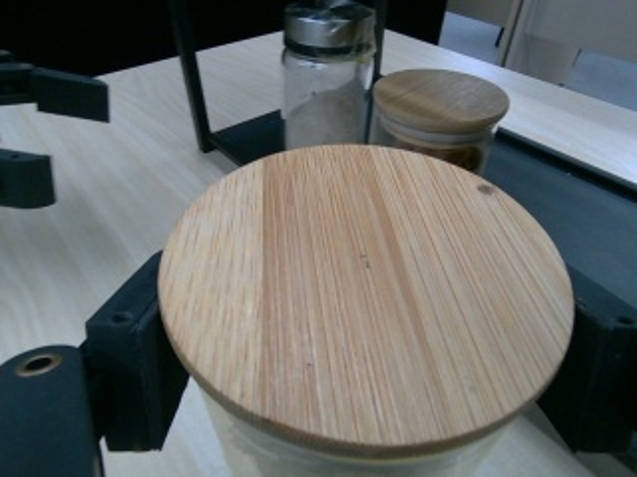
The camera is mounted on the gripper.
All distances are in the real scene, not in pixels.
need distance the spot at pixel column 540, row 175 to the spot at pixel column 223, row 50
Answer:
about 20.0in
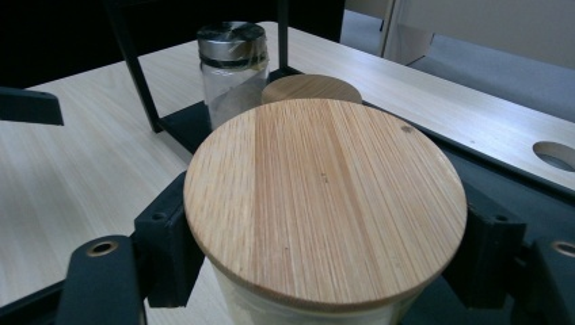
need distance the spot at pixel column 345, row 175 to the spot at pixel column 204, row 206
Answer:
about 1.4in
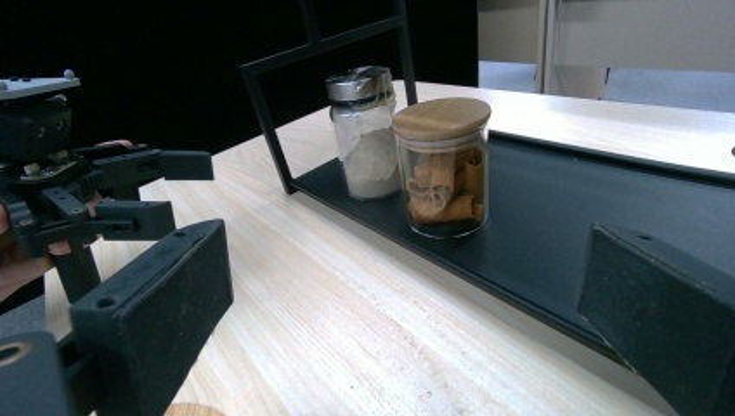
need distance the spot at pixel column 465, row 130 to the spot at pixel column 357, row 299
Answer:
about 6.2in
